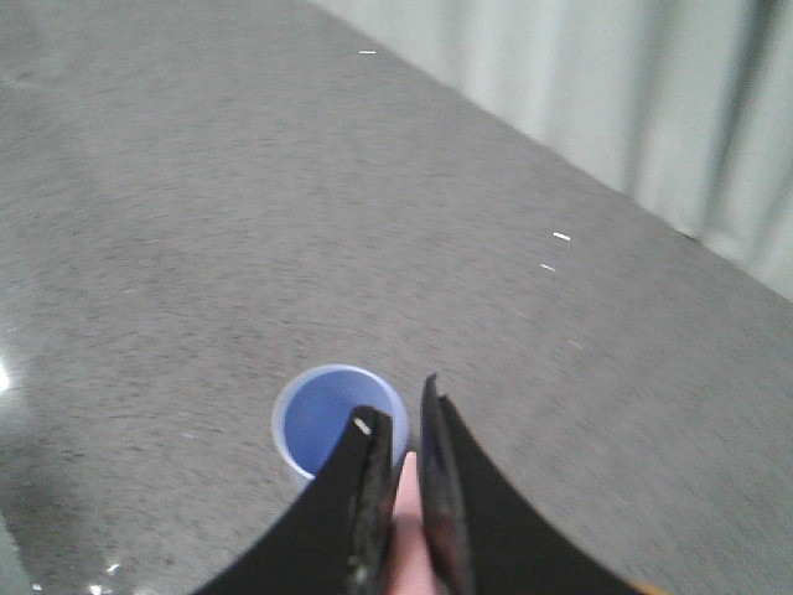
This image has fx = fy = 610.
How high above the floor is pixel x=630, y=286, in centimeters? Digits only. 0.0
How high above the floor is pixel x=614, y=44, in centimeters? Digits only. 15.6
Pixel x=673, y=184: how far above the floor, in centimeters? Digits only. 5.4
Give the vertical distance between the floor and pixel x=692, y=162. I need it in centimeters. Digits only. 8.9
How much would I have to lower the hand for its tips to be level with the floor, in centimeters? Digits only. 34.2
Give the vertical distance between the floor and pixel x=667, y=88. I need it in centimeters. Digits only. 14.3
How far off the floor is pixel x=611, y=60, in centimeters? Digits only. 14.1
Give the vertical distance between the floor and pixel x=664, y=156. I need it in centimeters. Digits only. 7.7
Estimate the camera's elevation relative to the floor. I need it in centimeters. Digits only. 45.2
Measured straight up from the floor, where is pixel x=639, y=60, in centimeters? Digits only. 15.4
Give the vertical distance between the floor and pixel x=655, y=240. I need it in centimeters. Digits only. 0.0
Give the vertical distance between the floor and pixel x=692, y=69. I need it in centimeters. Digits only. 17.1
